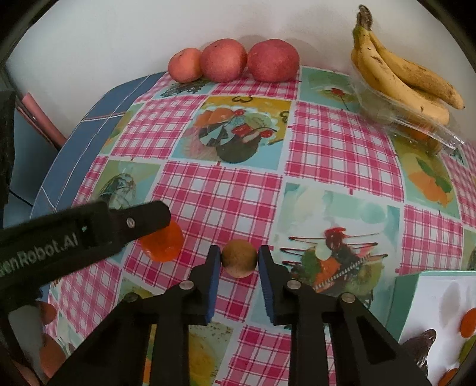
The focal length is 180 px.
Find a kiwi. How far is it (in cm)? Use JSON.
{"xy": [239, 258], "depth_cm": 11.6}
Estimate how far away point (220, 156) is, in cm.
17.2
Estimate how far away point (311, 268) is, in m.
0.121
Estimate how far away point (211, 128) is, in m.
0.190
